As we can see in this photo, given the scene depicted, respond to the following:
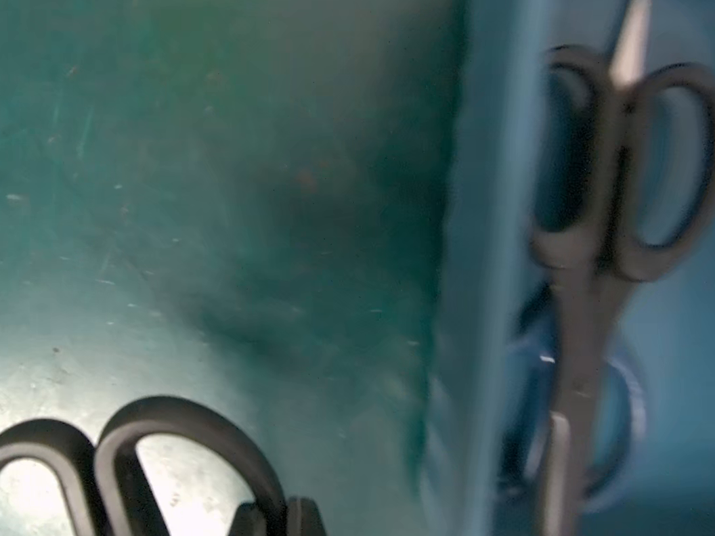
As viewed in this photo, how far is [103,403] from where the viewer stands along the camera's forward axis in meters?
0.151

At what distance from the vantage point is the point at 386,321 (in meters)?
0.175

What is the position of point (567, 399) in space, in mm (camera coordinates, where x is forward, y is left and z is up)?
(166, -64, -40)

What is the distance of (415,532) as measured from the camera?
18.4 cm

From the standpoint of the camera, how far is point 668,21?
0.605ft

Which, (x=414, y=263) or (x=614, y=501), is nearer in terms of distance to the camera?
(x=414, y=263)

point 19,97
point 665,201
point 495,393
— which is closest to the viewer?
point 495,393

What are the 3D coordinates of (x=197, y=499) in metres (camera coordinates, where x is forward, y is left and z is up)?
(0.162, 0.061, -0.083)

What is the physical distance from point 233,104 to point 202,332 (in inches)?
3.03

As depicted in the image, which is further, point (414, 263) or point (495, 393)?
point (414, 263)

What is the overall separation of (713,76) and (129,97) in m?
0.191

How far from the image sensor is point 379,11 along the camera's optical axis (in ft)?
0.547

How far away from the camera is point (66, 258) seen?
14.5 centimetres

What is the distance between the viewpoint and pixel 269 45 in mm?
158

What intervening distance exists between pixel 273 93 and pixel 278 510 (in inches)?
4.94

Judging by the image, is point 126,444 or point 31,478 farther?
point 31,478

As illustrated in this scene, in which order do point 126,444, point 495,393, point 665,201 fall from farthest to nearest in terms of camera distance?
point 665,201 > point 495,393 > point 126,444

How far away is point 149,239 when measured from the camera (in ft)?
0.498

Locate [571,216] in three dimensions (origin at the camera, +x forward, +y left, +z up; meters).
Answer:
(0.173, -0.067, 0.015)

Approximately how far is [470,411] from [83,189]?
138mm

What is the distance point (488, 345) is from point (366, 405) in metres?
0.078

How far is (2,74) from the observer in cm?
13.6

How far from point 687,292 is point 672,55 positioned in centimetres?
7.7
